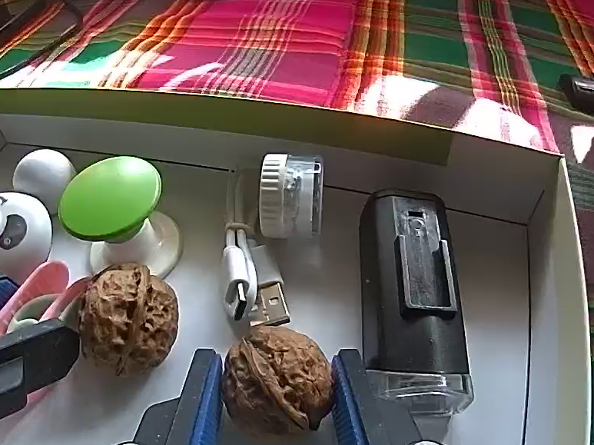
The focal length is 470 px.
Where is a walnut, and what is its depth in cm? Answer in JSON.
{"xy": [276, 383], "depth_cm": 10.5}
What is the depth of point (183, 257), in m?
0.158
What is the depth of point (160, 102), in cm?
16.2
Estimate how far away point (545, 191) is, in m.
0.137
